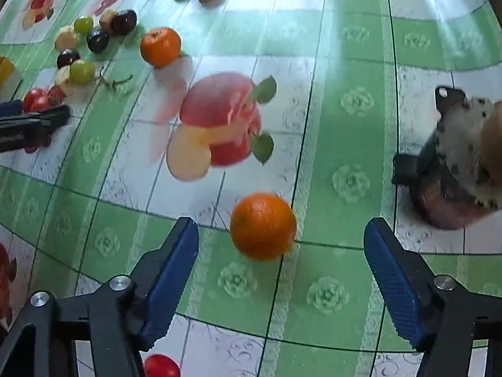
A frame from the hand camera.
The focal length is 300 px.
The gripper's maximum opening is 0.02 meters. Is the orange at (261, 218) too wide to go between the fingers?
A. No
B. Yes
B

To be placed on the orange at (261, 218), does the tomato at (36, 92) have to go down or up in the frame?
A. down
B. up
A

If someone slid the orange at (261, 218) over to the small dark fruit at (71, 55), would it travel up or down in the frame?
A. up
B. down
A

